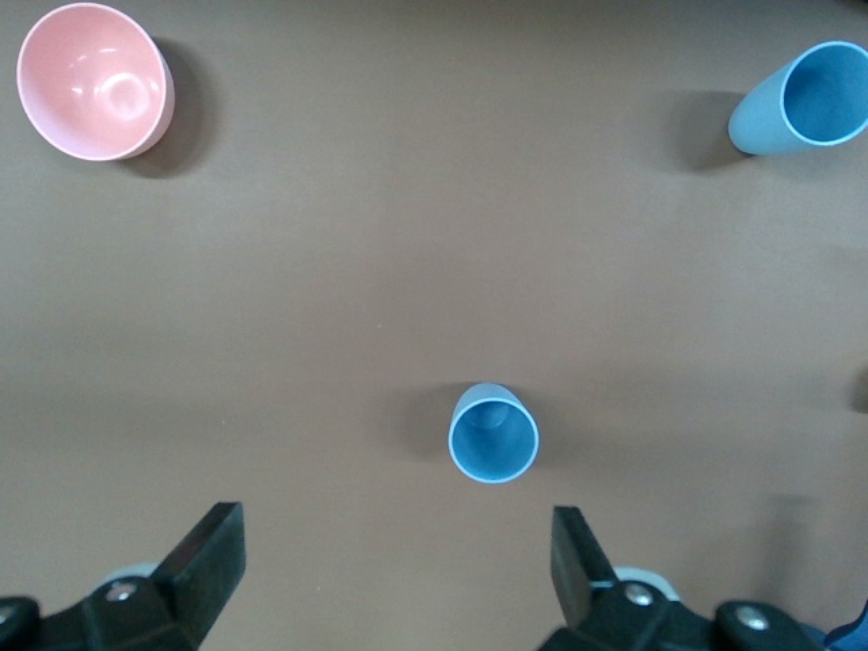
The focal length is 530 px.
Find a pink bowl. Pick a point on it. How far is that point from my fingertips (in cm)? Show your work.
Where the fingertips would meet: pixel (402, 518), depth ≈ 16.4 cm
Pink bowl: pixel (95, 77), depth ≈ 50.5 cm
Ahead = object depth − fingertip depth = 50.5 − 16.4 = 34.1 cm
Right of the fingertips ≈ -32.1 cm
Down from the fingertips ≈ -30.3 cm
Distance = √(ahead² + right² + down²) = √(34.1² + (-32.1)² + (-30.3)²) = 55.8 cm
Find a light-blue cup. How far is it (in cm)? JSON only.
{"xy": [492, 433], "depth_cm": 55.2}
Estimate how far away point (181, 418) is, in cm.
57.0
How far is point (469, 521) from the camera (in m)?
0.580
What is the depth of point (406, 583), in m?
0.593
